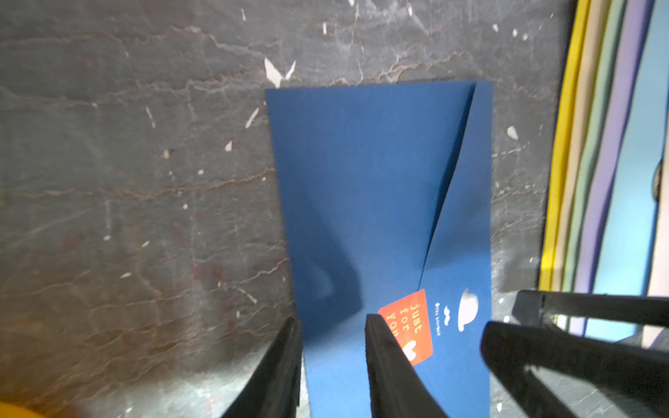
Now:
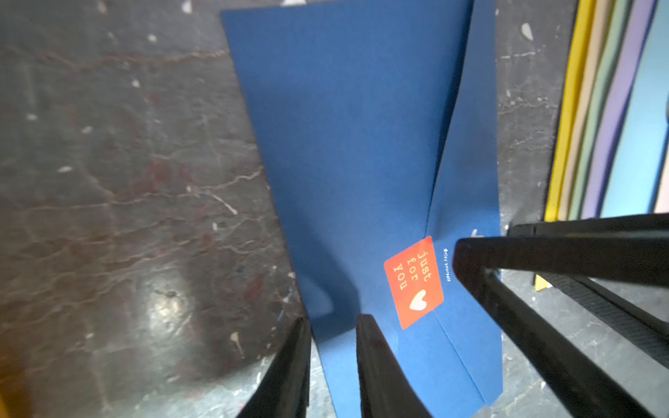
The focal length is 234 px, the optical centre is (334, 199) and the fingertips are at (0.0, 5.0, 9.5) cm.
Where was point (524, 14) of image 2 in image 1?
[509, 120]
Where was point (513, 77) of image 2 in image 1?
[502, 171]
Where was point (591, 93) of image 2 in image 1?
[576, 178]
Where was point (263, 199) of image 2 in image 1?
[279, 289]
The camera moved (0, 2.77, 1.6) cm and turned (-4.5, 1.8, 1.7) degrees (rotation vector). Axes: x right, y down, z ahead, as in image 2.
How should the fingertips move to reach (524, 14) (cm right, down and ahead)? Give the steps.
Same point in image 1: (509, 120)
Lens distortion: small
Without the rotation = (509, 120) rotated by (4.5, -1.8, -1.7) degrees = (500, 96)
Disparity in y = 96 − 14 = 82 px
Pixels from centre = 96 − 199 = -103 px
Depth = (focal length × move down − pixels from centre × move ahead) ÷ disparity = (234 × 2.77 − (-103) × 1.6) ÷ 82 = (648.18 − (-164.8)) ÷ 82 = 812.98 ÷ 82 = 9.9 cm
Right of the camera ≈ 8.1 cm
Down from the camera ≈ -7.3 cm
Offset = (right, down, depth) − fingertips = (8.1, -7.3, 9.9) − (0.0, 5.0, 9.5) = (8.1, -12.3, 0.4) cm
Between the fingers? no
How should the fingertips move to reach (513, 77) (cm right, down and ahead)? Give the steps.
Same point in image 1: (502, 171)
Lens distortion: small
Without the rotation = (502, 171) rotated by (4.5, -1.8, -1.7) degrees = (492, 148)
Disparity in y = 148 − 77 = 71 px
Pixels from centre = 148 − 199 = -51 px
Depth = (focal length × move down − pixels from centre × move ahead) ÷ disparity = (234 × 2.77 − (-51) × 1.6) ÷ 71 = (648.18 − (-81.6)) ÷ 71 = 729.78 ÷ 71 = 10.3 cm
Right of the camera ≈ 7.9 cm
Down from the camera ≈ -5.0 cm
Offset = (right, down, depth) − fingertips = (7.9, -5.0, 10.3) − (0.0, 5.0, 9.5) = (7.9, -10.0, 0.8) cm
Between the fingers? no
